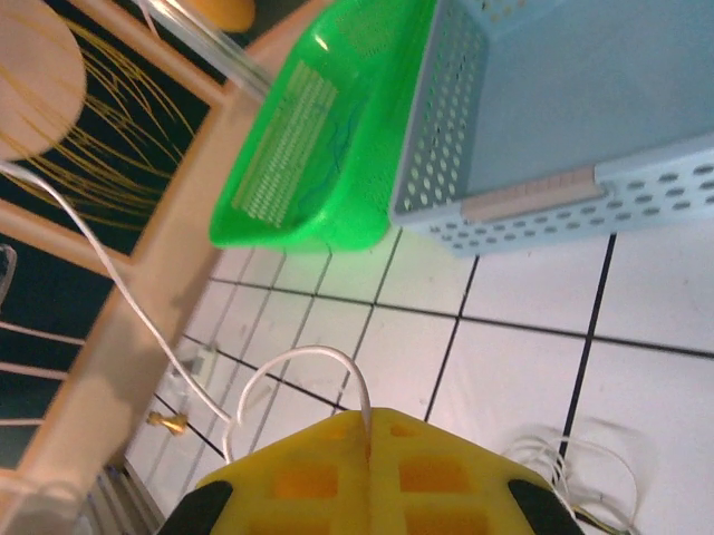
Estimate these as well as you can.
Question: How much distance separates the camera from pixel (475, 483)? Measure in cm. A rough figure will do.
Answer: Approximately 6 cm.

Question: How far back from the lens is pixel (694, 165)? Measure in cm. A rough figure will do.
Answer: 21 cm.

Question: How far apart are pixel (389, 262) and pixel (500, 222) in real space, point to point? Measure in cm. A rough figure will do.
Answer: 15 cm or so.

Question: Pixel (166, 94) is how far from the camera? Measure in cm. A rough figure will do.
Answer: That's 75 cm.

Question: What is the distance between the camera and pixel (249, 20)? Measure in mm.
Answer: Roughly 715 mm from the viewpoint.

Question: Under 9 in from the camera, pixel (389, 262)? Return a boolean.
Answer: False

